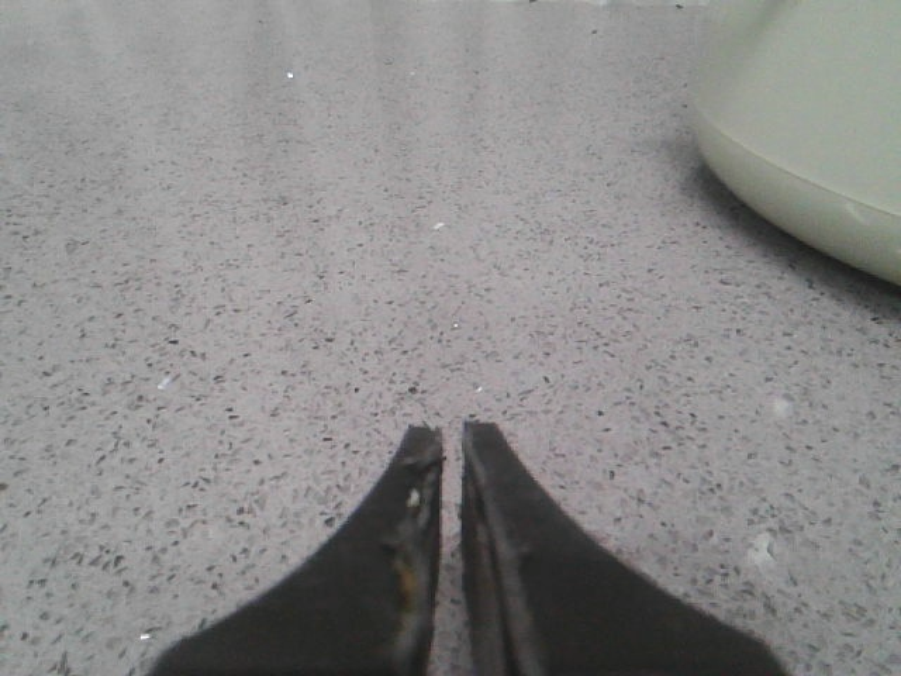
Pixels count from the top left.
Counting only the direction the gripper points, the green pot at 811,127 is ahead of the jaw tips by 12.7cm.
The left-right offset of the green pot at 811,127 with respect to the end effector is 11.5cm right.
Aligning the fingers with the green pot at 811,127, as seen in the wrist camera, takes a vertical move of 4.8cm up.
